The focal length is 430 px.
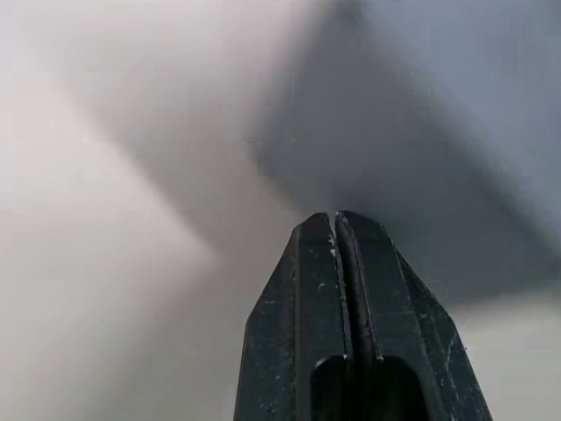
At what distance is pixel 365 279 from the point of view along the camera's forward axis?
0.07m

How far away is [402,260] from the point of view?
0.07 metres

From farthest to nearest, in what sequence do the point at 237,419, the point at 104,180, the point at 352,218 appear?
the point at 104,180 > the point at 352,218 > the point at 237,419

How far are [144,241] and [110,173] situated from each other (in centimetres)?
2.0

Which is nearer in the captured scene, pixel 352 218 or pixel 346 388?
pixel 346 388

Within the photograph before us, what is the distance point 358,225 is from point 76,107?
7.8 centimetres

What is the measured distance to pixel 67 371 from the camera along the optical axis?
84 mm

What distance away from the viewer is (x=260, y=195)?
0.11 meters

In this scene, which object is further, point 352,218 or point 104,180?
point 104,180

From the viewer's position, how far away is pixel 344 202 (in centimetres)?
9.2

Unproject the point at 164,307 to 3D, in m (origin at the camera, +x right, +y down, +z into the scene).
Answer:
(-0.025, 0.021, 0.095)

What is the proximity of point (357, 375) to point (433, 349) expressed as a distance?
0.01 meters

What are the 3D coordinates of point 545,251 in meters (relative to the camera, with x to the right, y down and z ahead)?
(0.049, 0.008, 0.077)

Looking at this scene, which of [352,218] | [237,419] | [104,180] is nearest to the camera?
[237,419]

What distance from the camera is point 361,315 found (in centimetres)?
6.3

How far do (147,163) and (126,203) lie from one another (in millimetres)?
12

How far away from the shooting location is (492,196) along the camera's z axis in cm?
7.6

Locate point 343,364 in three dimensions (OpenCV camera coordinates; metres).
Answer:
(0.009, 0.021, 0.058)

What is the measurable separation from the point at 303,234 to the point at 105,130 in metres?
0.06

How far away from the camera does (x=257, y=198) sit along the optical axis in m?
0.11

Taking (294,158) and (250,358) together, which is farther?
(294,158)

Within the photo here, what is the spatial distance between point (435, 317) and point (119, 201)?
0.246 feet

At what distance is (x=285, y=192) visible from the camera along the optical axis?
0.343 feet
